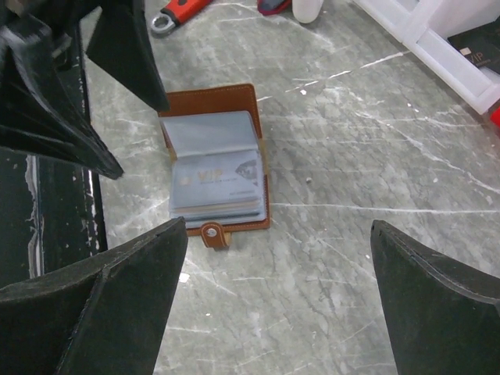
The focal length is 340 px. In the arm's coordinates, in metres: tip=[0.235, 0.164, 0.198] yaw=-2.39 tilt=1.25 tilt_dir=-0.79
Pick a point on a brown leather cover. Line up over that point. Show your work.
Brown leather cover: pixel (231, 98)
Spot straight below the gripper: (300, 278)
Error right in the image ≈ -0.063 m
Error up in the image ≈ 0.167 m
Image right, in the arm's axes = (cos(yaw), sin(yaw)) = (cos(-2.39), sin(-2.39)) = (-0.731, -0.683)
Image up, in the arm's axes = (-sin(yaw), cos(yaw)) = (0.683, -0.731)
Move = error right × image right + error up × image up = -0.063 × (-0.731, -0.683) + 0.167 × (0.683, -0.731) = (0.160, -0.079) m
Target = tip + move = (0.235, 0.164) + (0.160, -0.079) = (0.395, 0.085) m
Distance to move = √(0.160² + (-0.079)²) = 0.178 m
Lined up already (within 0.02 m)? 0.178 ≥ 0.02, so no
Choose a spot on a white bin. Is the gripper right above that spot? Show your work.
White bin: pixel (438, 19)
Spot straight below the gripper: (300, 278)
Error right in the image ≈ 0.156 m
Error up in the image ≈ 0.265 m
Image right, in the arm's axes = (cos(yaw), sin(yaw)) = (cos(-2.39), sin(-2.39)) = (-0.731, -0.683)
Image up, in the arm's axes = (-sin(yaw), cos(yaw)) = (0.683, -0.731)
Move = error right × image right + error up × image up = 0.156 × (-0.731, -0.683) + 0.265 × (0.683, -0.731) = (0.067, -0.300) m
Target = tip + move = (0.235, 0.164) + (0.067, -0.300) = (0.302, -0.136) m
Distance to move = √(0.067² + (-0.300)²) = 0.307 m
Lined up (within 0.02 m)? 0.307 ≥ 0.02, so no
